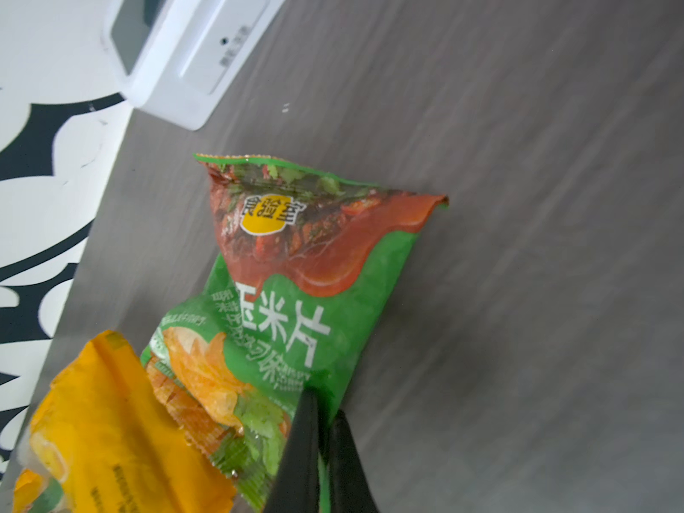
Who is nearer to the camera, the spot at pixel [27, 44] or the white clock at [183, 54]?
the white clock at [183, 54]

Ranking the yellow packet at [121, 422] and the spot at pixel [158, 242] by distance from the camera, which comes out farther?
the spot at pixel [158, 242]

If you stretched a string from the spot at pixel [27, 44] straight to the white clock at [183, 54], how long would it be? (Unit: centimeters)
around 19.0 cm

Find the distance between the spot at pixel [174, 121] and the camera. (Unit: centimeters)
around 19.6 cm

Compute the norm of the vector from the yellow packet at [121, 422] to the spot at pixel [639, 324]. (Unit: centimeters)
around 22.5 cm

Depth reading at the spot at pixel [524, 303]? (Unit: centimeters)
around 10.1 cm

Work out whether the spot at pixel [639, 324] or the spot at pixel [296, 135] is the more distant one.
the spot at pixel [296, 135]

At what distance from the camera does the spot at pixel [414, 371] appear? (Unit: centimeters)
around 11.8 cm

